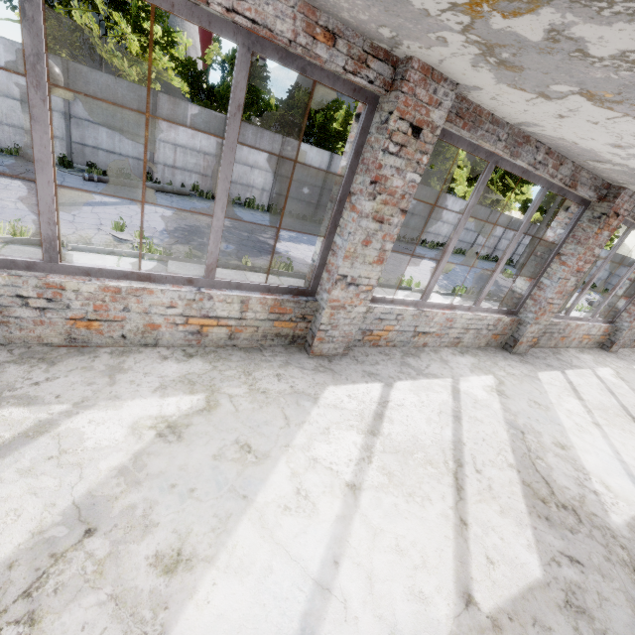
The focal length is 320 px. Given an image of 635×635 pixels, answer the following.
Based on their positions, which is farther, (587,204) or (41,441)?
(587,204)

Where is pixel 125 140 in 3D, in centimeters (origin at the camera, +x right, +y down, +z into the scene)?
(-838, -773, 1385)

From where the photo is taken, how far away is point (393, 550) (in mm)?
2271

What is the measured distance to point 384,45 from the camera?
269 cm

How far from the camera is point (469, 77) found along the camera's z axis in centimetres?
277

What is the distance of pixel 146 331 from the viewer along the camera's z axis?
10.7 ft

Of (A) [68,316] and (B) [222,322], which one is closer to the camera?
(A) [68,316]

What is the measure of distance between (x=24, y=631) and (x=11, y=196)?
36.8 ft

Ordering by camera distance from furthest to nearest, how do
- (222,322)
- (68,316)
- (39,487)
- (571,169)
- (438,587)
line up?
(571,169)
(222,322)
(68,316)
(438,587)
(39,487)

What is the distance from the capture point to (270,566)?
1.96 metres

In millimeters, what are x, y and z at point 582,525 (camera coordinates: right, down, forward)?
(2505, 1962, 2996)

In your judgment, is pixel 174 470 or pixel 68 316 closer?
pixel 174 470

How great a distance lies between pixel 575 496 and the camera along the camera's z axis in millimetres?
3307

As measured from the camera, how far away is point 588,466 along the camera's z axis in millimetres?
3820

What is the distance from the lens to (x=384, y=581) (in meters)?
2.08

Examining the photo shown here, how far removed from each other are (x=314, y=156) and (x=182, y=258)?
1212cm

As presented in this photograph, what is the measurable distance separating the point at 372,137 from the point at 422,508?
135 inches

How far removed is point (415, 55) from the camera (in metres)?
2.68

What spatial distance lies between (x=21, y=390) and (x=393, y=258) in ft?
51.5

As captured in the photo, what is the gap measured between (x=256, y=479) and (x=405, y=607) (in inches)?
49.1

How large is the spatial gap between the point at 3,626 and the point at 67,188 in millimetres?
13104

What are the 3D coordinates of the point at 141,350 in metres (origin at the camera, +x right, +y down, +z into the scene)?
(-1.82, 0.34, 3.28)

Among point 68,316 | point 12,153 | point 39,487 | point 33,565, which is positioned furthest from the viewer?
point 12,153
